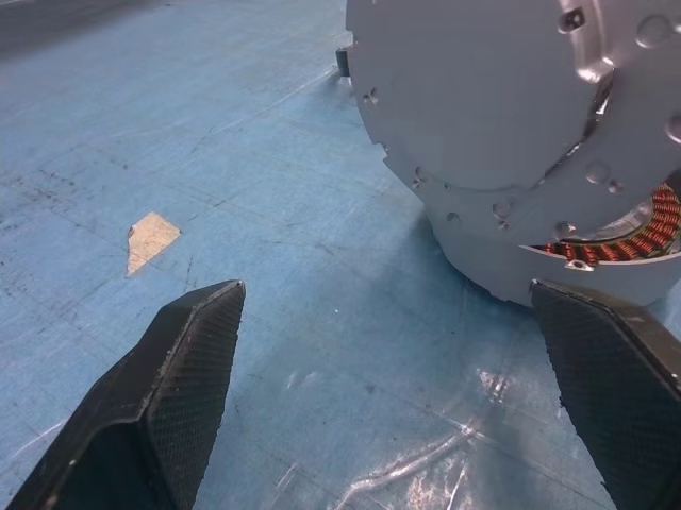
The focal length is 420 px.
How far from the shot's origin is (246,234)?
0.179m

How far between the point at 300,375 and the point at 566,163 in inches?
3.71

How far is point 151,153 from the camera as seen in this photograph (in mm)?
227

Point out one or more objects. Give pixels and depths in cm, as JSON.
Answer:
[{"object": "tan scrap", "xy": [150, 236], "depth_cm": 18.1}, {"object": "blue mat", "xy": [213, 139], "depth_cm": 23.4}, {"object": "housing", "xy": [628, 249], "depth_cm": 12.2}, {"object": "lid", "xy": [500, 96], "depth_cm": 8.8}]

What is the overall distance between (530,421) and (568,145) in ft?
0.256

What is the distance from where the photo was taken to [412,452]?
114mm

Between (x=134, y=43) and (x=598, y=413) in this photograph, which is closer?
(x=598, y=413)

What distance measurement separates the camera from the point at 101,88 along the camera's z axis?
28.6 centimetres

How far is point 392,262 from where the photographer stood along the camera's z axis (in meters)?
0.163

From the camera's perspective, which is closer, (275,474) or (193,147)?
(275,474)

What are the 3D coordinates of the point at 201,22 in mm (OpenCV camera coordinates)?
(-124, -211, 371)

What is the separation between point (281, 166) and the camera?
0.213 m

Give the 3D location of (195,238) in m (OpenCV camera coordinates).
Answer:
(-0.061, -0.008, 0.178)

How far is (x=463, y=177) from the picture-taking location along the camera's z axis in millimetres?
109

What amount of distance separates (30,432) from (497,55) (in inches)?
6.26

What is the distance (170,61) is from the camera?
0.316 meters

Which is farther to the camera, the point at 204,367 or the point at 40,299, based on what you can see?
the point at 40,299

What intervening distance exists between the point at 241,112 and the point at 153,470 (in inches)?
9.09
